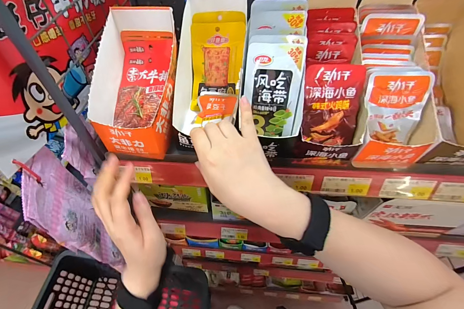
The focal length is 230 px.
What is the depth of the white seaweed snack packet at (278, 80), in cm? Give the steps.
Opposite edges: (277, 35), (270, 138)
Physical size ≈ 13.5 cm
Size in pixels = √((277 − 270)² + (138 − 35)²) = 103 px
Distance from the camera = focal length × physical size / size in pixels = 230 × 13.5 / 103 = 30.1 cm
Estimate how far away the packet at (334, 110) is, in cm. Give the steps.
Opposite edges: (333, 63), (333, 146)
Physical size ≈ 10.3 cm
Size in pixels = 146 − 63 = 83 px
Distance from the camera = focal length × physical size / size in pixels = 230 × 10.3 / 83 = 28.5 cm
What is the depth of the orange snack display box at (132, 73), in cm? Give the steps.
Opposite edges: (138, 7), (126, 155)
Physical size ≈ 21.4 cm
Size in pixels = √((138 − 126)² + (155 − 7)²) = 148 px
Distance from the camera = focal length × physical size / size in pixels = 230 × 21.4 / 148 = 33.3 cm
